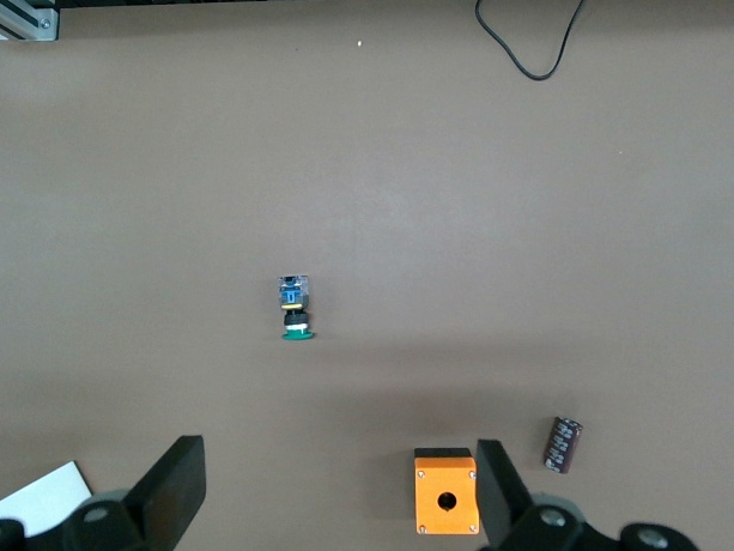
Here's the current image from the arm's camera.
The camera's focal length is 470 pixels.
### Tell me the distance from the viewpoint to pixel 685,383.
~56.5 cm

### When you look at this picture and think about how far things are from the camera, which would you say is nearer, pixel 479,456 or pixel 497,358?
Pixel 479,456

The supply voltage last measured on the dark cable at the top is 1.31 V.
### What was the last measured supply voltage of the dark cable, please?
1.31 V

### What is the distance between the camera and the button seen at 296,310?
~58.1 cm

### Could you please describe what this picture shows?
A plain greyish-beige surface holds a few scattered items, including an orange box, a dark cylinder and a small blue and green part, with black gripper fingers at the bottom edge.

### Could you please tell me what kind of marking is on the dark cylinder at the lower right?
Pale printed lettering

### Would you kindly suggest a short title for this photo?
Scattered parts before a gripper

